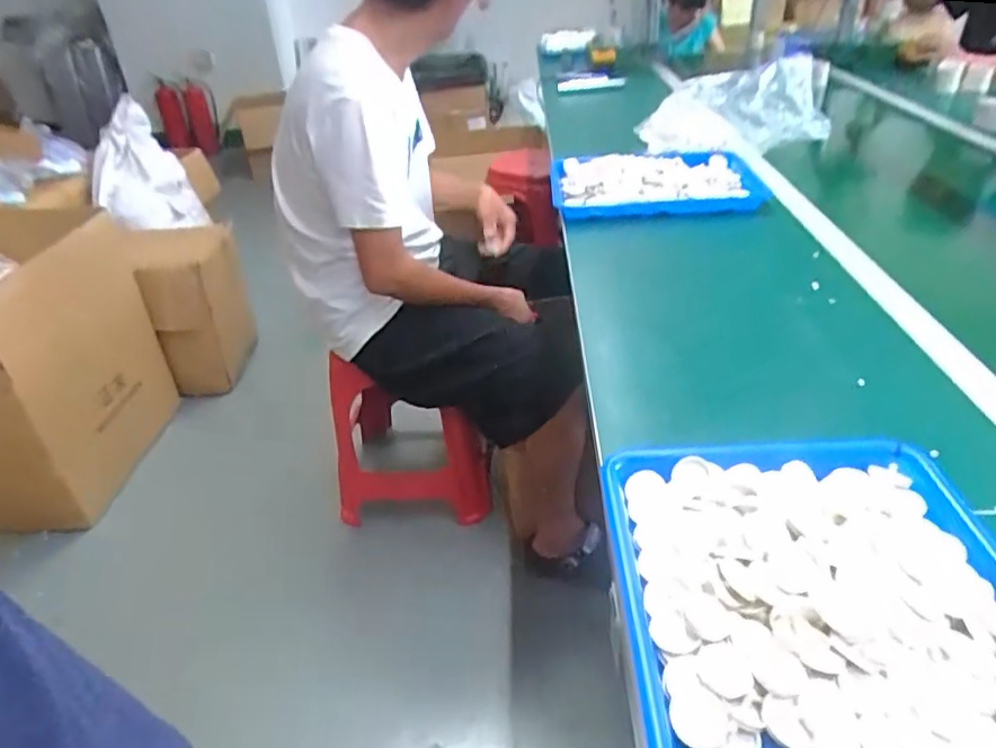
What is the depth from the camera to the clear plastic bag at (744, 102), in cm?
122.7
